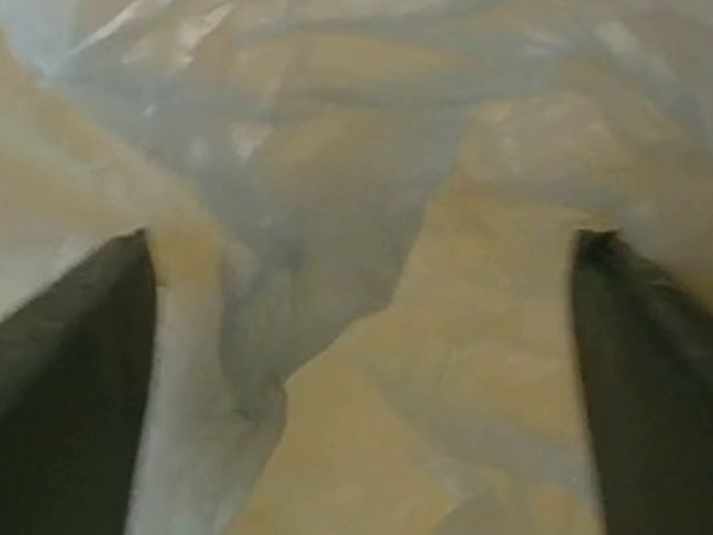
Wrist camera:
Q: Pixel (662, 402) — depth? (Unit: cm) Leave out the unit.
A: 10.4
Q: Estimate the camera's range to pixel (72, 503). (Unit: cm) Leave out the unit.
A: 10.9
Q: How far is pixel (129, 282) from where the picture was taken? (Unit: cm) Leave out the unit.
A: 13.0
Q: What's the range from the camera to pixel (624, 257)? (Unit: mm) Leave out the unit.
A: 132
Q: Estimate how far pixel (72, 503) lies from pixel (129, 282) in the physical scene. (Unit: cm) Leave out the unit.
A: 2.9
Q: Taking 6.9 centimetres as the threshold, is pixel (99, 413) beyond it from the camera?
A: yes
